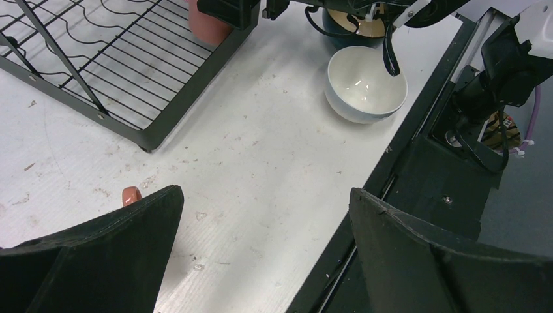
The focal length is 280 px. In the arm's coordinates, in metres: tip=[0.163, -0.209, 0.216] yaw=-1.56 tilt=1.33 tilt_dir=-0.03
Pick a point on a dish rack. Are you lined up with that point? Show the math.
Dish rack: pixel (110, 55)
Where the gripper would land if lowered vertically: (243, 248)
Gap right in the image: about -0.216 m
Gap up in the image: about 0.270 m
Image right, in the arm's axes = (cos(yaw), sin(yaw)) = (cos(-1.56), sin(-1.56)) = (0.011, -1.000)
Image up, in the arm's axes = (-sin(yaw), cos(yaw)) = (1.000, 0.011)
Move = gap right * image right + gap up * image up = -0.216 * (0.011, -1.000) + 0.270 * (1.000, 0.011) = (0.268, 0.219) m
Target = tip + move = (0.163, -0.209) + (0.268, 0.219) = (0.431, 0.010) m
Length of the move = sqrt(0.268^2 + 0.219^2) = 0.346 m
Lined up (within 0.02 m)? 0.346 >= 0.02, so no
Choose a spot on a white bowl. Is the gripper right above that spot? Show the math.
White bowl: pixel (365, 94)
Where the gripper would land if lowered vertically: (243, 248)
Gap right in the image: about 0.173 m
Gap up in the image: about 0.232 m
Image right, in the arm's axes = (cos(yaw), sin(yaw)) = (cos(-1.56), sin(-1.56)) = (0.011, -1.000)
Image up, in the arm's axes = (-sin(yaw), cos(yaw)) = (1.000, 0.011)
Move = gap right * image right + gap up * image up = 0.173 * (0.011, -1.000) + 0.232 * (1.000, 0.011) = (0.234, -0.170) m
Target = tip + move = (0.163, -0.209) + (0.234, -0.170) = (0.397, -0.379) m
Length of the move = sqrt(0.234^2 + (-0.170)^2) = 0.289 m
Lined up (within 0.02 m)? 0.289 >= 0.02, so no
